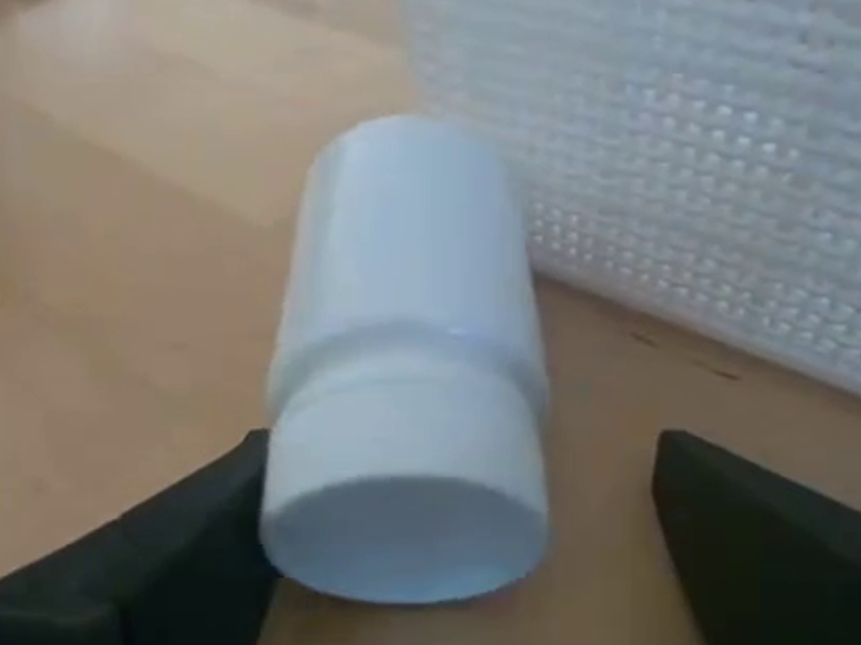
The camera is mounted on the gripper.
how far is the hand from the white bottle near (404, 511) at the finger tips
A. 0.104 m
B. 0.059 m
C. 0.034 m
C. 0.034 m
